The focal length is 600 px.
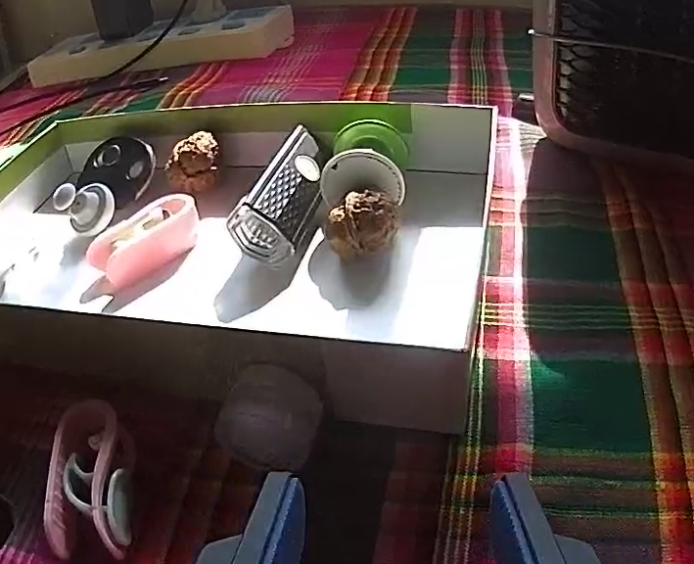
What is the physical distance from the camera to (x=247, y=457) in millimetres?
159

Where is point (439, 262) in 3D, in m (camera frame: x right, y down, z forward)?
(0.035, -0.007, 0.227)

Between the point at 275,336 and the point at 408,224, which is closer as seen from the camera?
the point at 275,336

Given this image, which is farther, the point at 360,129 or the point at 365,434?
the point at 360,129

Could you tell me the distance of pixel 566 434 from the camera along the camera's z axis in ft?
0.534

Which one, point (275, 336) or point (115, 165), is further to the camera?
point (115, 165)

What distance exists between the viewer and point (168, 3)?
1.876ft

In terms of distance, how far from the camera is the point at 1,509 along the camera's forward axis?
0.440 feet

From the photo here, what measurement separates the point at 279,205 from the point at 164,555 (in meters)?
0.135

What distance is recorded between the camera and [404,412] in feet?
0.544

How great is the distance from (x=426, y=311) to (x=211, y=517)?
0.100 meters

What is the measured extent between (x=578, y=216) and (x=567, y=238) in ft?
0.058

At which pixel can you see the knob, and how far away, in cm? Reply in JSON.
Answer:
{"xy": [266, 427], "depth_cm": 15.1}

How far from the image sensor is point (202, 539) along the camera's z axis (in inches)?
5.96

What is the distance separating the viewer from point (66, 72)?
0.496 m

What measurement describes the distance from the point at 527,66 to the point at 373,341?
1.051ft

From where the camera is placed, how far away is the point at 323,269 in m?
0.231

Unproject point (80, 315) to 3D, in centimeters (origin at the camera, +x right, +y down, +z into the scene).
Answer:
(-8.2, 0.9, 17.3)

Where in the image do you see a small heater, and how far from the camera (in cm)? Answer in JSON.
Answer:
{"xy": [661, 35], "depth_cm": 22.1}
